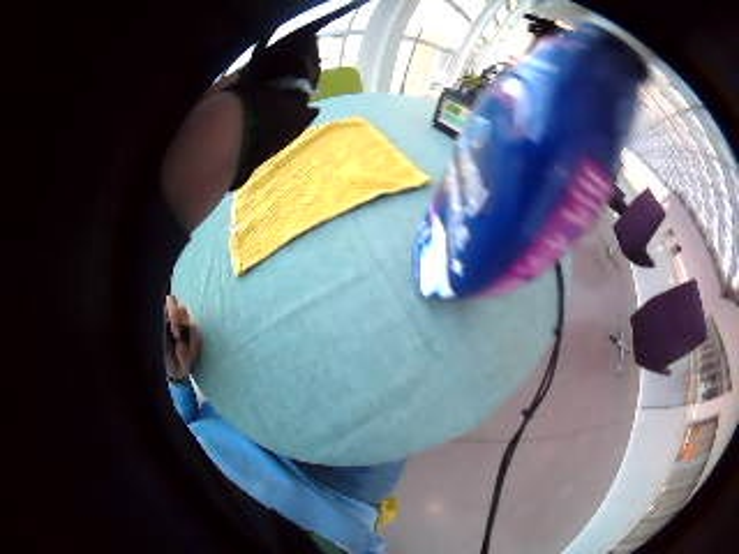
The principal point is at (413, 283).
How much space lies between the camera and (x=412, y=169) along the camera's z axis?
0.226 meters

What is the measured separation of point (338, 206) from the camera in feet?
0.613

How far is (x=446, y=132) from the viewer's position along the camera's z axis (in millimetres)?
277
